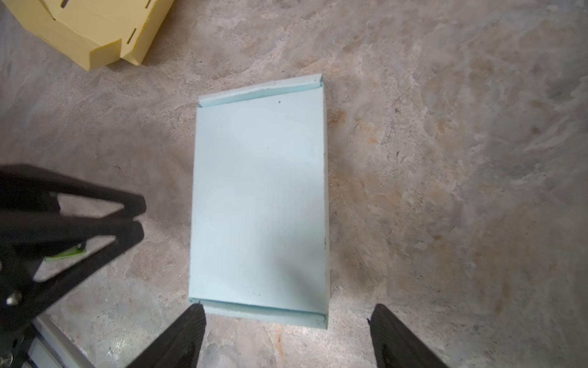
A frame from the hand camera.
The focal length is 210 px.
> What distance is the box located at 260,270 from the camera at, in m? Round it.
0.14
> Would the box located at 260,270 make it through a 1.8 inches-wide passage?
No
